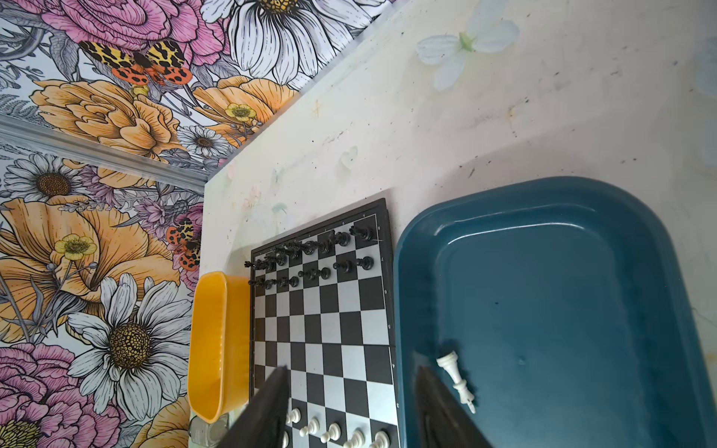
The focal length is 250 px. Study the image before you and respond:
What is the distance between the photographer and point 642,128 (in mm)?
187

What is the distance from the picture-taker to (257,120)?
607mm

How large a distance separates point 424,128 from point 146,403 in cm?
86.8

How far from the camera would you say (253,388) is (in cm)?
43.8

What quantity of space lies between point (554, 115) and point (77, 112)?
85.2 centimetres

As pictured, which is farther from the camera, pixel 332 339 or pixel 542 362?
pixel 332 339

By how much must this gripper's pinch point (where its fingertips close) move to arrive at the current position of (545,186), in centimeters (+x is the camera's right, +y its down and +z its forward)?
(13.0, -8.2, 7.1)

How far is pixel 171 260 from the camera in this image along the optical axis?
0.739 meters

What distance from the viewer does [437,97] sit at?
29.9 centimetres

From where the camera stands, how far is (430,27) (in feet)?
1.046

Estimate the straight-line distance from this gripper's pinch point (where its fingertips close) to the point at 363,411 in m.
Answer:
0.237

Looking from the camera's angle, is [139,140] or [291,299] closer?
[291,299]

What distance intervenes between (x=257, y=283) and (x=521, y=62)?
1.460 feet

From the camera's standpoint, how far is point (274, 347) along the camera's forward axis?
412 mm

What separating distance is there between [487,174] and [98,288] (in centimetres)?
85.6

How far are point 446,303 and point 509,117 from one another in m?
0.184

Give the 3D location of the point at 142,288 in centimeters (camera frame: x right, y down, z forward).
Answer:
(-56.4, 12.8, 67.7)

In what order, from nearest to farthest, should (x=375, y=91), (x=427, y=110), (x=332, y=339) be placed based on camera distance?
1. (x=427, y=110)
2. (x=332, y=339)
3. (x=375, y=91)

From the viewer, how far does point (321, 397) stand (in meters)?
0.331

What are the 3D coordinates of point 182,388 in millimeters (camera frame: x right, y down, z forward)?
(-471, 393, 697)

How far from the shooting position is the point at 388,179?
33.1 centimetres

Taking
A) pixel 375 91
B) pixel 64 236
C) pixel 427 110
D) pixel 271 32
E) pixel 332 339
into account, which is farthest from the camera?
pixel 64 236

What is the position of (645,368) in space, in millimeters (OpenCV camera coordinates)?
(195, 80, 165)

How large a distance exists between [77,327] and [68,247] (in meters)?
0.178

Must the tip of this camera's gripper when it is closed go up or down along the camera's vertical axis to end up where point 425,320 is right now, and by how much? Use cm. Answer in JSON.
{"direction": "down", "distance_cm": 2.6}

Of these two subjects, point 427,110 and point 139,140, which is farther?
point 139,140

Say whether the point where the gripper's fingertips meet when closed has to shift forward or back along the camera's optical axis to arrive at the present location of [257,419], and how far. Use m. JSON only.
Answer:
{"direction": "back", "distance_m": 0.028}
